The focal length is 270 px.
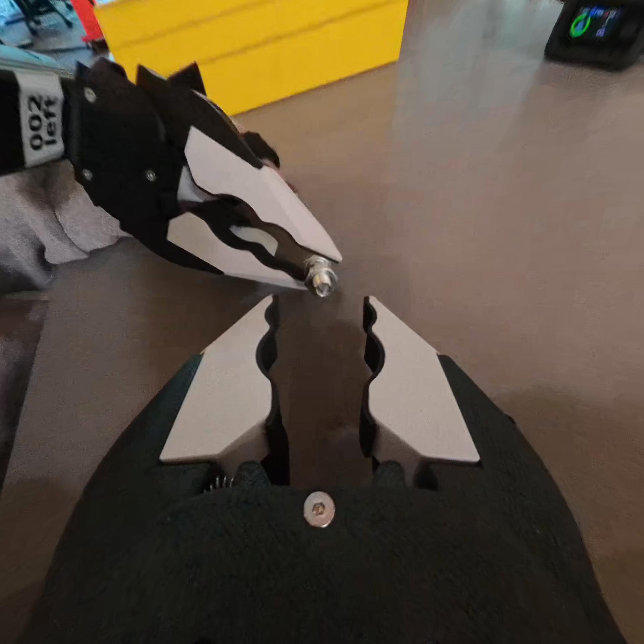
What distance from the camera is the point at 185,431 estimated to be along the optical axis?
0.225 ft

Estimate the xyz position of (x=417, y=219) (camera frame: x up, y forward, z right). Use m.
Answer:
(0.078, 0.205, 0.072)

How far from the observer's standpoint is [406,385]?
0.081 meters

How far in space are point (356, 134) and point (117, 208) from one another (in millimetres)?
216

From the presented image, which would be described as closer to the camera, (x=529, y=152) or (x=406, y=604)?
(x=406, y=604)

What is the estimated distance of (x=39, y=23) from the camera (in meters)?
2.909

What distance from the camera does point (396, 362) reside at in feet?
0.295

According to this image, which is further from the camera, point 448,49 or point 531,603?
point 448,49

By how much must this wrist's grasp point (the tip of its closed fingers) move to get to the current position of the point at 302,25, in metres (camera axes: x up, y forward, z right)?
(0.264, 0.100, -0.018)

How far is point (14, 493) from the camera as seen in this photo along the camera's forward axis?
15.7 centimetres

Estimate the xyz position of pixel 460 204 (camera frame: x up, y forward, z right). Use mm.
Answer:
(89, 205, 105)

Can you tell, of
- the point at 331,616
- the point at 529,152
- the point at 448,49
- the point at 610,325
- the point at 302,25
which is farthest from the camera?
the point at 448,49

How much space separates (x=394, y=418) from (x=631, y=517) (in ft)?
0.442

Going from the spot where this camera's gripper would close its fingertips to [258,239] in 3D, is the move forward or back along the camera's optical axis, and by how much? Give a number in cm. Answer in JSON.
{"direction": "forward", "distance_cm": 4.7}

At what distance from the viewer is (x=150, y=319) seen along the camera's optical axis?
198 millimetres

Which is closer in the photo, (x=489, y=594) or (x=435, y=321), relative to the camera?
(x=489, y=594)

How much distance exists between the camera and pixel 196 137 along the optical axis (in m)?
0.139

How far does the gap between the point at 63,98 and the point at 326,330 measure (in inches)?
7.15

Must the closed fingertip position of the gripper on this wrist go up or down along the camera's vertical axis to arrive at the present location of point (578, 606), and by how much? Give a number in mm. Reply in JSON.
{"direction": "down", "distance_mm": 58}

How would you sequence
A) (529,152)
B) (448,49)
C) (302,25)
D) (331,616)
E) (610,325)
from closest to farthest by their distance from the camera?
(331,616) → (610,325) → (529,152) → (302,25) → (448,49)

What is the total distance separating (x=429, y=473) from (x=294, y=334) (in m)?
0.126

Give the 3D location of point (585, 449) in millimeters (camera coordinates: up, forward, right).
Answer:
(-61, 128, 125)

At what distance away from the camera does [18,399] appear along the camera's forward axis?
0.189 metres

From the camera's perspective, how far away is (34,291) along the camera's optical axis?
0.242 metres

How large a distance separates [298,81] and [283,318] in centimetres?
28.2

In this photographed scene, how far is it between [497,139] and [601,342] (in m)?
0.186

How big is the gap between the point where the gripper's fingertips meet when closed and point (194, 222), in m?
0.088
